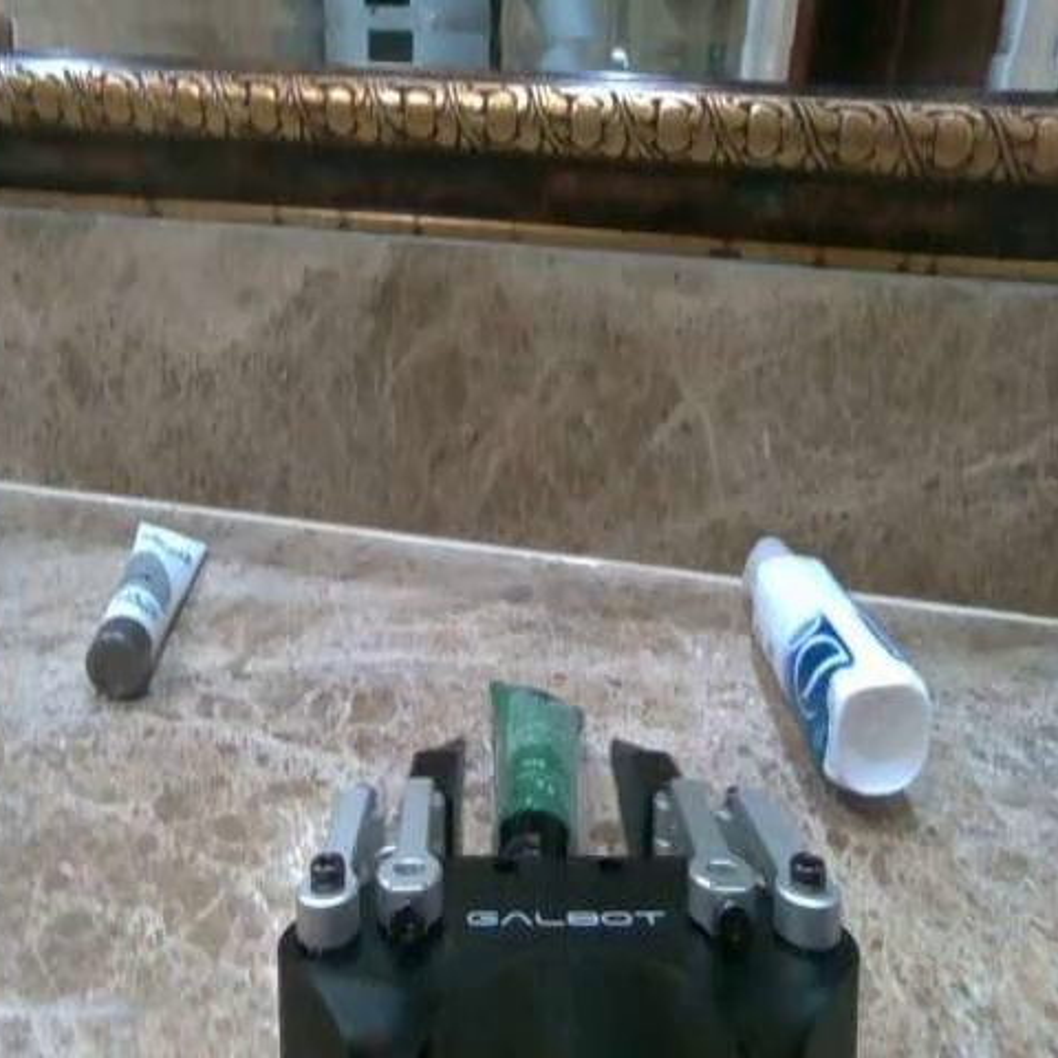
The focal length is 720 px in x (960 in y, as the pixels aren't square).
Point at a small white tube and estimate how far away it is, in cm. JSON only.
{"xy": [858, 699], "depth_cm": 23.3}
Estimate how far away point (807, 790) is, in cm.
25.7
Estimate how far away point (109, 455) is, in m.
0.422
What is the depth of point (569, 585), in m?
0.370
